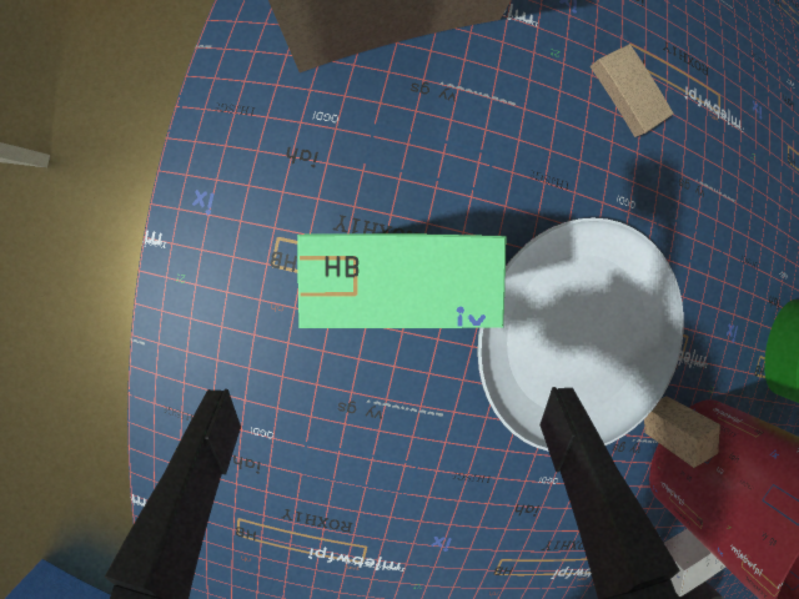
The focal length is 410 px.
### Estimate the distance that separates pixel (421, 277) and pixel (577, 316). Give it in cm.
20.4 cm

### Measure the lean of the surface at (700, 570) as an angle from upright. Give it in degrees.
90°

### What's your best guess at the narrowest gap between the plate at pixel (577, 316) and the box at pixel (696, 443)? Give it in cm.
0.9 cm

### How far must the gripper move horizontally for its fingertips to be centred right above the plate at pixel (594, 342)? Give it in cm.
15.7 cm

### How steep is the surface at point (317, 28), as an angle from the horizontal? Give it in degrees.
90°

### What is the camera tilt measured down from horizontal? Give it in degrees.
83°

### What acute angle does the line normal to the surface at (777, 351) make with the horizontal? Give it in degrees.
0°

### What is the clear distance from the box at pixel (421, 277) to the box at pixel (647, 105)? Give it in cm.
19.0 cm

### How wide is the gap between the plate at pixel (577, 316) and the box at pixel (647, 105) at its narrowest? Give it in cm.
8.2 cm

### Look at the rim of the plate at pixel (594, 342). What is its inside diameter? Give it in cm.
17.7 cm

